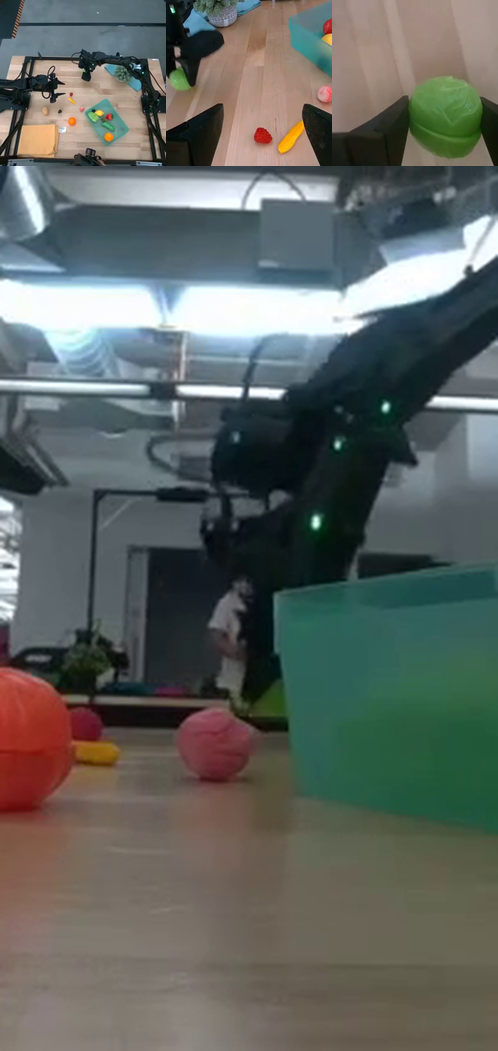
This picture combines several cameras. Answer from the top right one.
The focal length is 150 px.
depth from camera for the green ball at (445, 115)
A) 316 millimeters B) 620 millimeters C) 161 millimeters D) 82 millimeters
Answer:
D)
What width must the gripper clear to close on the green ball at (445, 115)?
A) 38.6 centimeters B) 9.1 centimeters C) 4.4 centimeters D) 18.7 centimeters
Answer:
C)
